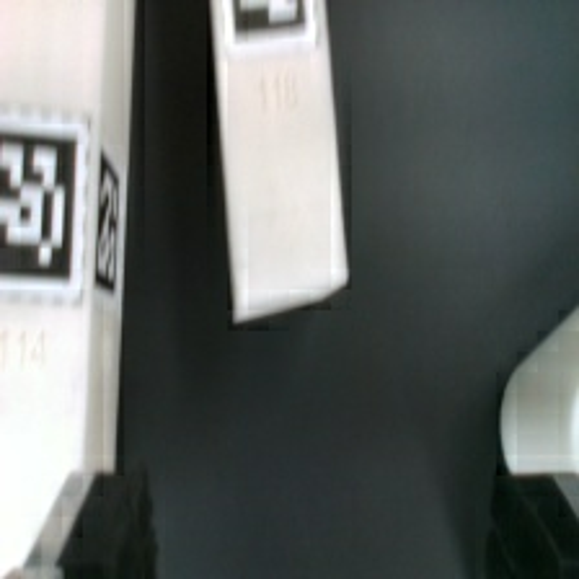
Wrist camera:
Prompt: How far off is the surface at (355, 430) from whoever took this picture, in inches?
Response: Roughly 5.4 inches

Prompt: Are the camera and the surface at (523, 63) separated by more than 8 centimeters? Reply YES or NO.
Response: YES

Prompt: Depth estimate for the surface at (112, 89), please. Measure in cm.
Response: Roughly 11.1 centimeters

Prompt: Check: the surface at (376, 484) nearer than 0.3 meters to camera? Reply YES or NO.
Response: YES

